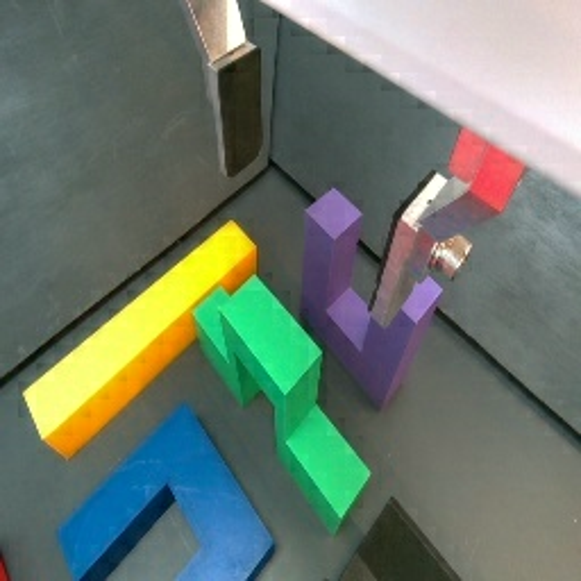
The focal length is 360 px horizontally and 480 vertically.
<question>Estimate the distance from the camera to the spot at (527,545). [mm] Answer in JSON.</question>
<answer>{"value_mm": 251}</answer>
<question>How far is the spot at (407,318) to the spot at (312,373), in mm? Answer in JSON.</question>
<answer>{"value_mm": 66}</answer>
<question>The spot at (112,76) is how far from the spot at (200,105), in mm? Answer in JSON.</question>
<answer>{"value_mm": 88}</answer>
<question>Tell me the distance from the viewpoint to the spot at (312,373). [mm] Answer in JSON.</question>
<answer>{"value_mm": 213}</answer>
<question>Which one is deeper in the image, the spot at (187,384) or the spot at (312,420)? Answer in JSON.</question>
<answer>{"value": "spot at (187,384)"}</answer>
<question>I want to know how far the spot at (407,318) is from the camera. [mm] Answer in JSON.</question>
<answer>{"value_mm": 222}</answer>
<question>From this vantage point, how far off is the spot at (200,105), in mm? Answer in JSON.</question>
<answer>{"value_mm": 385}</answer>
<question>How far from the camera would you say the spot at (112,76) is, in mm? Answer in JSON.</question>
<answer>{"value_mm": 336}</answer>
